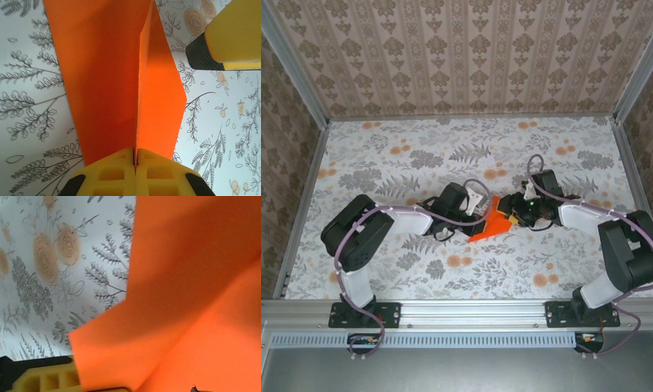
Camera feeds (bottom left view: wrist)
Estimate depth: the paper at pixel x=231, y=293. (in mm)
roughly 110 mm

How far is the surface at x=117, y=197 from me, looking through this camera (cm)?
roughly 14.6 cm

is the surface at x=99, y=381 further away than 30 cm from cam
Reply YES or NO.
NO

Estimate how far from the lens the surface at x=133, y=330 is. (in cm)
roughly 12.6 cm

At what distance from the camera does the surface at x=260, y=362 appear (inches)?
roughly 4.3 in

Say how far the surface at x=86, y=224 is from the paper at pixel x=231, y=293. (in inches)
roughly 4.0 in

